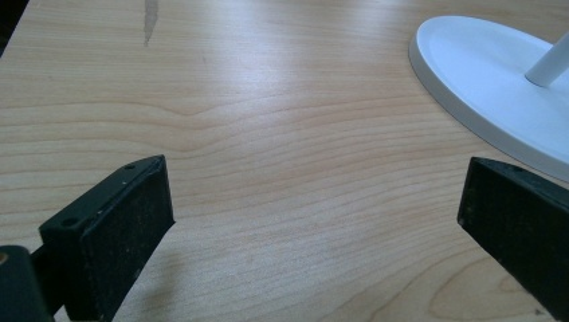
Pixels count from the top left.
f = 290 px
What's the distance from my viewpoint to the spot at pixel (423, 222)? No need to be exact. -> Approx. 14 centimeters
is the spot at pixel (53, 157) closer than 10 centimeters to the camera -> No
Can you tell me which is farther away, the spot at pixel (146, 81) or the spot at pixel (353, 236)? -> The spot at pixel (146, 81)
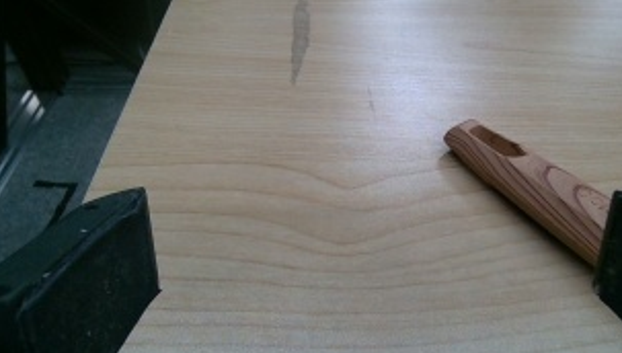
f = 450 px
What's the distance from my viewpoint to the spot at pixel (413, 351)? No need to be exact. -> Approx. 12 centimeters
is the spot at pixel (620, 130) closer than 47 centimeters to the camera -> Yes
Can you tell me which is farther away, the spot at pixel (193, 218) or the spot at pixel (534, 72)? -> The spot at pixel (534, 72)
